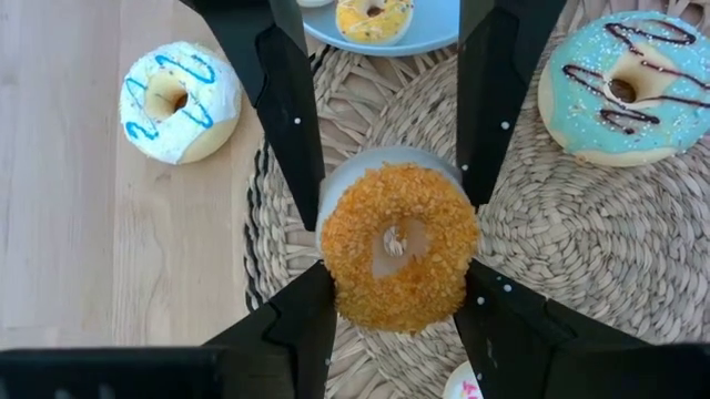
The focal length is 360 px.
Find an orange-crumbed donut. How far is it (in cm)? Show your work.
Location: (395, 303)
Edge pixels: (377, 328), (417, 166)
Size in the image = √((417 − 377)² + (328 − 166)²) = 167 px
Real size ≈ 4.1 cm
Distance from the camera = focal length × real size / size in the image = 360 × 4.1 / 167 = 8.8 cm
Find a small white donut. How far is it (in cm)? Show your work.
Location: (181, 90)
Edge pixels: (123, 84), (236, 122)
Size in the image = √((236 − 123)² + (122 − 84)²) = 119 px
Real size ≈ 8.1 cm
Distance from the camera = focal length × real size / size in the image = 360 × 8.1 / 119 = 24.5 cm
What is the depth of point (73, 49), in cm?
28.9
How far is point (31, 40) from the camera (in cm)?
29.9
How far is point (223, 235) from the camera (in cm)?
24.4
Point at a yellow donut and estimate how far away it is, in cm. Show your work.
Location: (373, 21)
Edge pixels: (336, 22), (409, 22)
Size in the image = 409 − 336 = 73 px
Real size ≈ 4.4 cm
Distance from the camera = focal length × real size / size in the image = 360 × 4.4 / 73 = 21.7 cm
